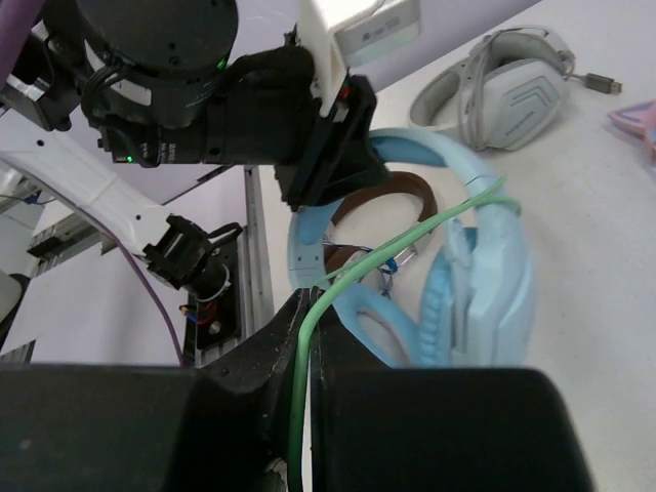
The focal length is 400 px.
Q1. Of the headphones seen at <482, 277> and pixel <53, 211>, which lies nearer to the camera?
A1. the headphones seen at <482, 277>

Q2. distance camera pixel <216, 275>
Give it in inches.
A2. about 22.9 in

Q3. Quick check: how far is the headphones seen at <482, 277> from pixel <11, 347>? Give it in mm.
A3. about 964 mm

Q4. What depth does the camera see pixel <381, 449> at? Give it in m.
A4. about 0.031 m

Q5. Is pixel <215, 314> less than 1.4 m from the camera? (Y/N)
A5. Y

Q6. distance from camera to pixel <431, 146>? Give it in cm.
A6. about 26.3 cm

